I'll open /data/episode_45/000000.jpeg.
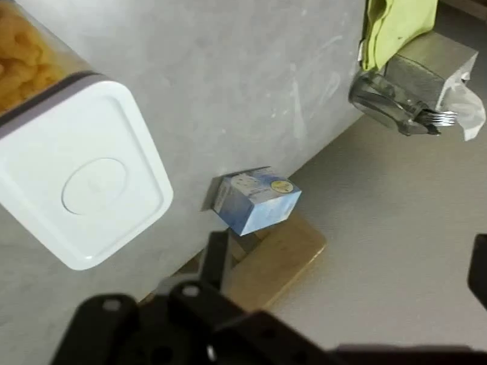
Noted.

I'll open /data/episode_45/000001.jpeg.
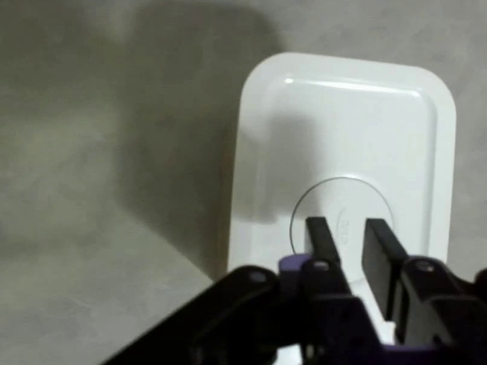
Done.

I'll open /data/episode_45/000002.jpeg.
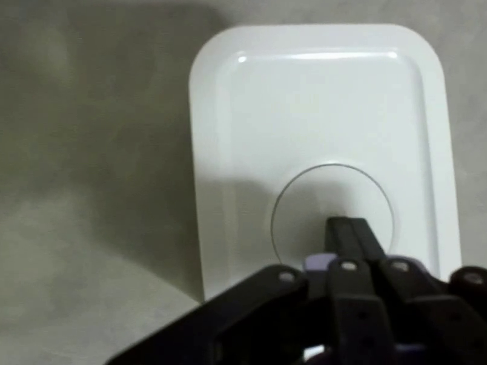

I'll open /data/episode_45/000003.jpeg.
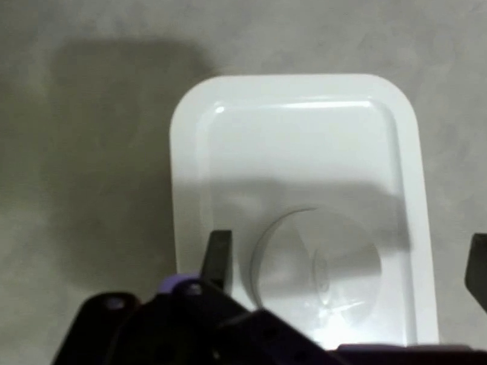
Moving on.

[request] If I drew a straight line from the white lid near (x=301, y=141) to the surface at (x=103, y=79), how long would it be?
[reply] around 200 mm
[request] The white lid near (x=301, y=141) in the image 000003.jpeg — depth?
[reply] around 178 mm
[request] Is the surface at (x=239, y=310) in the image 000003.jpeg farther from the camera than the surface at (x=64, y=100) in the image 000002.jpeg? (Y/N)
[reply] N
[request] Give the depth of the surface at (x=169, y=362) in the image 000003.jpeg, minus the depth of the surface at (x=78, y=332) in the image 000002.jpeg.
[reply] -199 mm
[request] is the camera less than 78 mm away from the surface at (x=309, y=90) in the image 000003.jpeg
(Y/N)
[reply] N
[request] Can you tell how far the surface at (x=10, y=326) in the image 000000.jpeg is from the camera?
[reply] around 617 mm
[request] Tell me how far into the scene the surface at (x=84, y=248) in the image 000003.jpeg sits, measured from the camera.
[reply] around 316 mm
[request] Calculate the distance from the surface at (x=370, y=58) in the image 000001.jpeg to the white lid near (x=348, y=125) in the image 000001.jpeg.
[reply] around 196 mm
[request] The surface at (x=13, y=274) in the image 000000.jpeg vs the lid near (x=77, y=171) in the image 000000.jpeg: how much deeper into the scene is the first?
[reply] around 253 mm
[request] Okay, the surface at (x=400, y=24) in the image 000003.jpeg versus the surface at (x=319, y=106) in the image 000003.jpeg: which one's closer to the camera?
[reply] the surface at (x=319, y=106) in the image 000003.jpeg
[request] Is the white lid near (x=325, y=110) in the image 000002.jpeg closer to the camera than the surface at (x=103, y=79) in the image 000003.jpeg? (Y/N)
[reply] Y
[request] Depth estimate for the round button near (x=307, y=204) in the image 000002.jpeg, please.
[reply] around 170 mm
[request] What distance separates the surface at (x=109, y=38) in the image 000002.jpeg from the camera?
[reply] around 322 mm
